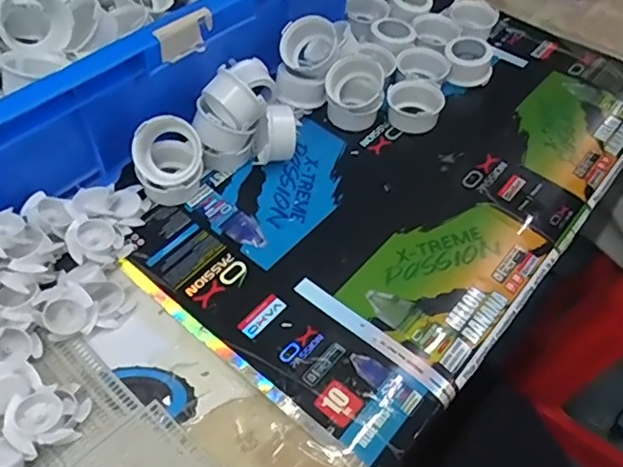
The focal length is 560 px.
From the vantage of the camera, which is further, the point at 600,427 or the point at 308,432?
the point at 600,427

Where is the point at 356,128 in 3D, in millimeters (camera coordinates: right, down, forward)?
(43, -101, 546)

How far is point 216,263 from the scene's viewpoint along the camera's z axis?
0.450 metres

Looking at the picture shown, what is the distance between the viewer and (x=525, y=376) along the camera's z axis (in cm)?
98.4

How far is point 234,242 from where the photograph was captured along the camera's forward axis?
46.0 centimetres

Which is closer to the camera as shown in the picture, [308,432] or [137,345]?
[308,432]

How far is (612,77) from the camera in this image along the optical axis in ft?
1.951

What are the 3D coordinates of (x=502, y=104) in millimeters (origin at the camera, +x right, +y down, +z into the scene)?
(193, -130, 569)

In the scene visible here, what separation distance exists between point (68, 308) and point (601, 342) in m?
0.765

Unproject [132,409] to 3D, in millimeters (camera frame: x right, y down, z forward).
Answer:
(-119, 117, 377)

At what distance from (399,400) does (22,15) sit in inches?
16.47

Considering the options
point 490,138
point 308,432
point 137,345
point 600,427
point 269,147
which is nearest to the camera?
point 308,432

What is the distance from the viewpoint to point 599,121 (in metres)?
0.556

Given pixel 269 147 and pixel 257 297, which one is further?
pixel 269 147

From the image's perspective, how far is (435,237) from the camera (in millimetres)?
467

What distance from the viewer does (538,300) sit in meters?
1.289

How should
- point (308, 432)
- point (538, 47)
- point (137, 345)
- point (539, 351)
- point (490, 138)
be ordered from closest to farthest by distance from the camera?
point (308, 432), point (137, 345), point (490, 138), point (538, 47), point (539, 351)

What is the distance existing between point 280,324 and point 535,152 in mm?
294

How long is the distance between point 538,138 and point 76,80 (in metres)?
0.406

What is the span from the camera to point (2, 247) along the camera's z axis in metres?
0.385

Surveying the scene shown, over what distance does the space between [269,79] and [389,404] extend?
0.994 ft

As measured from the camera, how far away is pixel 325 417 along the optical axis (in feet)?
1.224

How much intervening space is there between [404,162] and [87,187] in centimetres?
27.6
